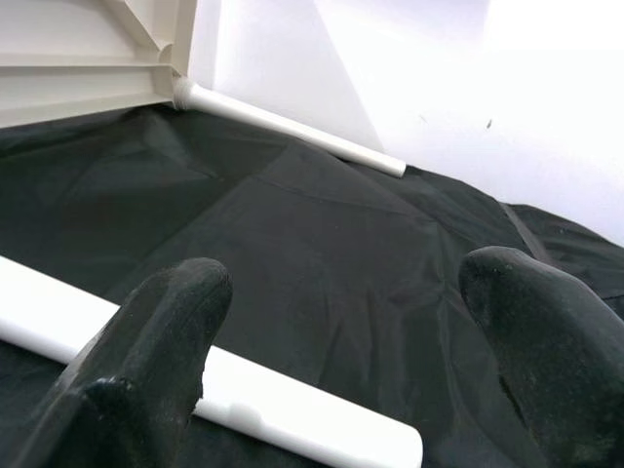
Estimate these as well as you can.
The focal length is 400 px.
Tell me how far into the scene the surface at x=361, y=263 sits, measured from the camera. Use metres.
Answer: 0.310 metres
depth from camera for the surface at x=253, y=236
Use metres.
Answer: 0.306 metres
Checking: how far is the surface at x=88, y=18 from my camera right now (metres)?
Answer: 0.406 metres
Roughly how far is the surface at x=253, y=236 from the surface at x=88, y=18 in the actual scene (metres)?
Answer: 0.306 metres
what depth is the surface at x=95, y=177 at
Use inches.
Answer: 13.1 inches
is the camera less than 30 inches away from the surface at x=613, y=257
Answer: Yep
